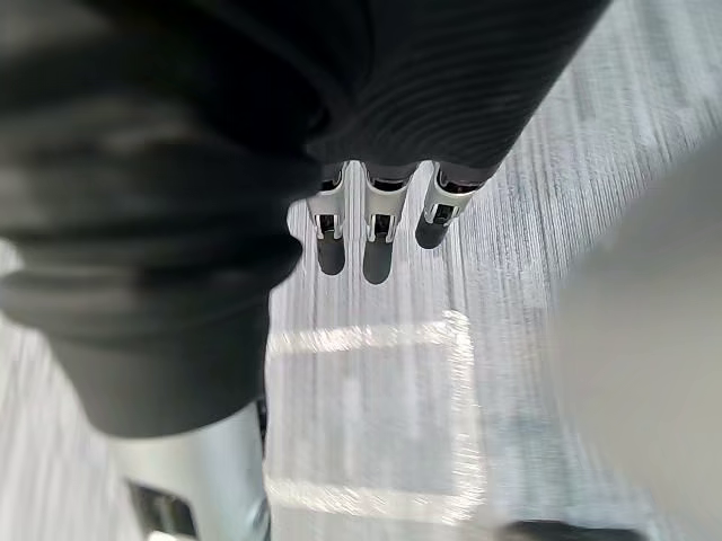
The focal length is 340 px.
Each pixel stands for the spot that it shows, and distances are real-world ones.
point (416, 432) → point (393, 301) length ... 8.5 inches
point (194, 443) depth estimate ... 2.0 inches
point (631, 507) depth estimate ... 16.3 inches
point (416, 432) camera range ... 21.3 inches
camera depth of point (393, 301) ... 23.9 inches
camera range to point (669, 166) ... 19.0 inches
straight-line distance point (631, 507) to point (271, 357) ... 23.2 inches
point (606, 19) distance to camera ... 22.4 inches
